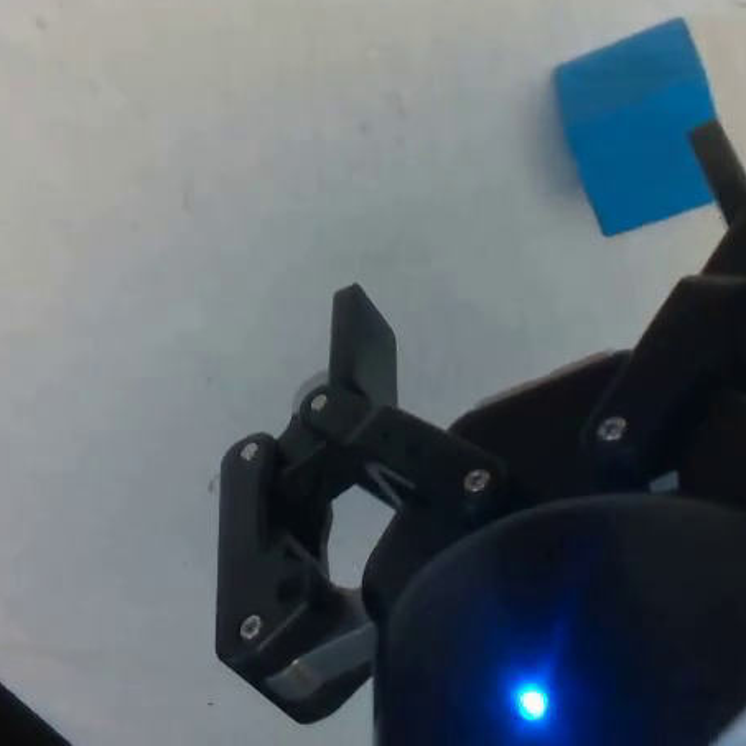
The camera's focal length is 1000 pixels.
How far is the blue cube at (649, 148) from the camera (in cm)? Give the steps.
Real span ≈ 6.7 cm
Opposite edges: (613, 43), (672, 214)
Span in pixels = sqrt((672 - 613)^2 + (214 - 43)^2) = 181 px
Depth = focal length * real span / span in pixels = 1000 * 6.7 / 181 = 37.0 cm
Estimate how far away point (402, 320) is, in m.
0.457
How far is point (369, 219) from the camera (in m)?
0.423
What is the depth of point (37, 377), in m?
0.488
